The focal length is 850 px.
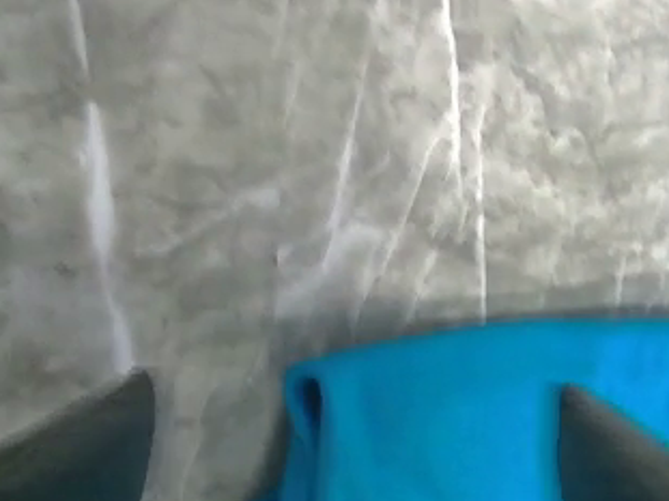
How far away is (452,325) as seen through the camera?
0.241 metres

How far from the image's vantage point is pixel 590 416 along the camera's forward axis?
0.123 m

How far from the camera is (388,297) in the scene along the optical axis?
226mm

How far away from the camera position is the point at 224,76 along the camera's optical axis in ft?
0.623

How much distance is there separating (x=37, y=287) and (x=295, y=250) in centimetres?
6.1

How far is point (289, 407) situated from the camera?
19.4 centimetres

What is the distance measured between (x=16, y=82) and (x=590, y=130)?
169 mm

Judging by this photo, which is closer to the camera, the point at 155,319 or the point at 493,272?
the point at 155,319

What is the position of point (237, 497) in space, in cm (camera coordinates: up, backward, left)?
(-6.2, -20.9, 2.4)

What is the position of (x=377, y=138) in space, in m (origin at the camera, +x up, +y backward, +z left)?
(0.028, -0.216, -0.011)

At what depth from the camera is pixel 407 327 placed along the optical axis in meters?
0.232

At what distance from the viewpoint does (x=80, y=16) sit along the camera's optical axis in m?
0.171

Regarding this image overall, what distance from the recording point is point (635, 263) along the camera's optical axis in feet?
0.936

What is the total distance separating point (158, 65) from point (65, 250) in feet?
0.141

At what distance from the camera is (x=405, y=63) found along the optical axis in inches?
8.53

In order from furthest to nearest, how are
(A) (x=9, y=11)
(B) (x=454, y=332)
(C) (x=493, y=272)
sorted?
(C) (x=493, y=272)
(B) (x=454, y=332)
(A) (x=9, y=11)

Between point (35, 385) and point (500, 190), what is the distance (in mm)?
136

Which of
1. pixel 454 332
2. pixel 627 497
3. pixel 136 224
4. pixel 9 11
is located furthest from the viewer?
pixel 454 332

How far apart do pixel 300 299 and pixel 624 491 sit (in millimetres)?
119

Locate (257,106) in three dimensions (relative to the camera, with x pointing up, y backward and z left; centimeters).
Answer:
(3.3, -19.5, 1.7)

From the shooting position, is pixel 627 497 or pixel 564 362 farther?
pixel 564 362

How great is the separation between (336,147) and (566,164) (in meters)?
0.086

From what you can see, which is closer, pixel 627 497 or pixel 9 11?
pixel 627 497
